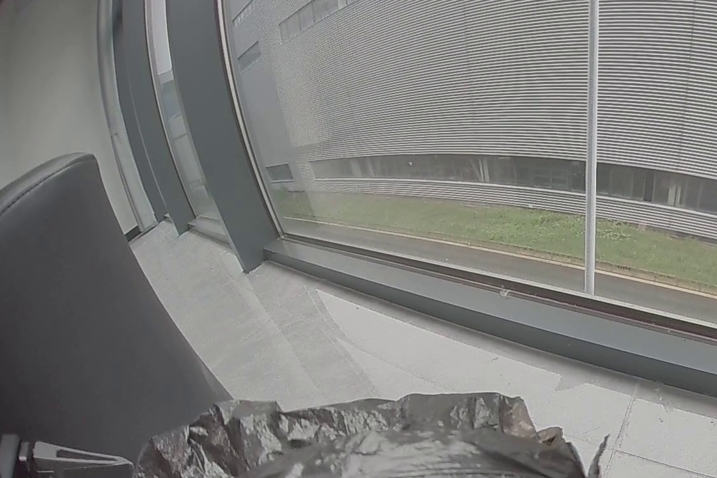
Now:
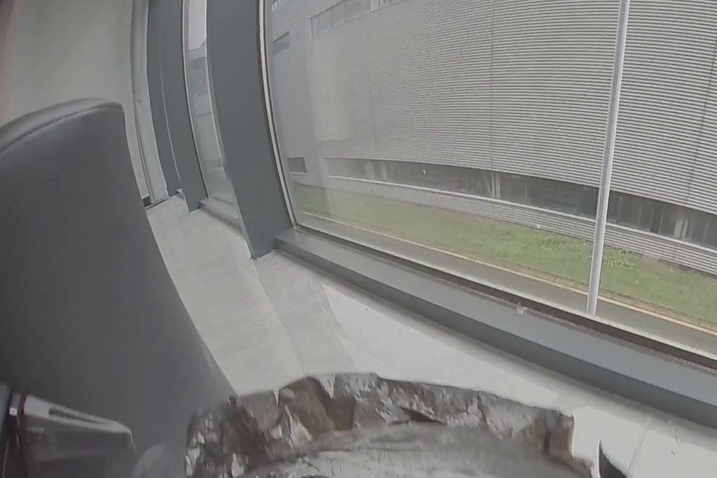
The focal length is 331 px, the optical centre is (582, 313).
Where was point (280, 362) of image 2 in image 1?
[282, 369]
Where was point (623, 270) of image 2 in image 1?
[620, 242]
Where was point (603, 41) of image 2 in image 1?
[577, 13]
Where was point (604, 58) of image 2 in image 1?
[579, 31]
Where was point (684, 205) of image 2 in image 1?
[675, 172]
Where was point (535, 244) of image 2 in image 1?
[527, 224]
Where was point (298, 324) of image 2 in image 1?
[302, 327]
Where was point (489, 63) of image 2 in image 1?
[463, 47]
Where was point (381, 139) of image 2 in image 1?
[365, 135]
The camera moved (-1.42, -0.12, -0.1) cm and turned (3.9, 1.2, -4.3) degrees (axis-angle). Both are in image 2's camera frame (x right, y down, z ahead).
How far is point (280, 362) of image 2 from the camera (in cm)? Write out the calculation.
Match in image 1: (282, 369)
Lens distortion: too large to triangulate
Depth ≈ 45.6 cm
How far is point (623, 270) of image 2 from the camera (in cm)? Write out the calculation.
Match in image 1: (620, 242)
Lens distortion: small
Corrected for the turn = (620, 242) rotated by (-3.9, -1.2, 4.3) degrees = (617, 268)
Shift in x = 617 − 623 = -6 px, too small to triangulate
Depth ≈ 48.3 cm
